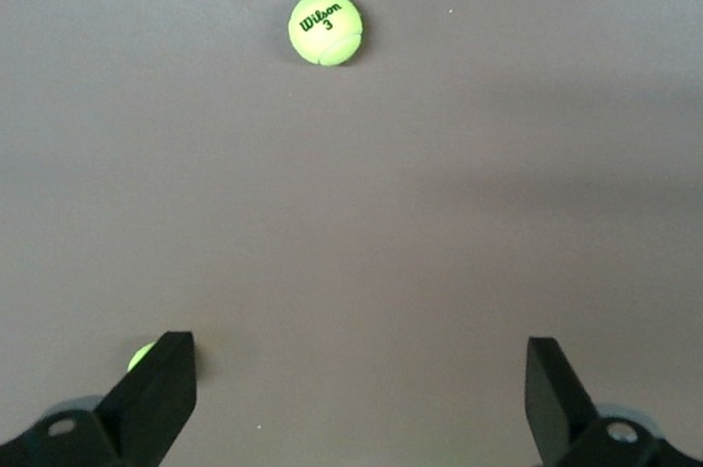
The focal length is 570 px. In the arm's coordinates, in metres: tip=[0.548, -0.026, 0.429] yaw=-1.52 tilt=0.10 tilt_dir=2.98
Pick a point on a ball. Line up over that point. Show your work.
Ball: at (326, 25)
Where the gripper would land: (395, 139)
Gap right in the image ≈ -0.059 m
Gap up in the image ≈ 0.115 m
Image right, in the arm's axes = (cos(yaw), sin(yaw)) = (cos(-1.52), sin(-1.52)) = (0.051, -0.999)
Image up, in the arm's axes = (-sin(yaw), cos(yaw)) = (0.999, 0.051)
Move = gap right × image right + gap up × image up = -0.059 × (0.051, -0.999) + 0.115 × (0.999, 0.051) = (0.112, 0.065) m
Target = tip + move = (0.548, -0.026) + (0.112, 0.065) = (0.660, 0.039) m
Length of the move = √(0.112² + 0.065²) = 0.129 m
Already lined up (within 0.02 m)? 0.129 ≥ 0.02, so no
